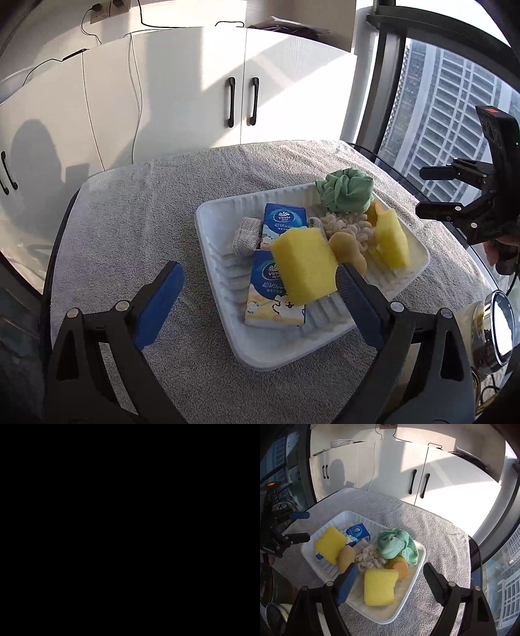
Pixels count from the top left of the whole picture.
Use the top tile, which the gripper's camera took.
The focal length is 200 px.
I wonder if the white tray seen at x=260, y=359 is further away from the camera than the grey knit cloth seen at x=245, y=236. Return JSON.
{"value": false}

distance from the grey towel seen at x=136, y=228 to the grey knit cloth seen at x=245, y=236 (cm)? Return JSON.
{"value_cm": 15.5}

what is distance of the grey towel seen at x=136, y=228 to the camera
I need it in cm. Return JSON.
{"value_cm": 23.9}

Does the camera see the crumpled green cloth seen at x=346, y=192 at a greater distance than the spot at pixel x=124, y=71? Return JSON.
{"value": false}

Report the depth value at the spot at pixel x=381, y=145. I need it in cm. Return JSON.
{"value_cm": 66.9}

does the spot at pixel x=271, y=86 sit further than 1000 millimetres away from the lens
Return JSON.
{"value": false}

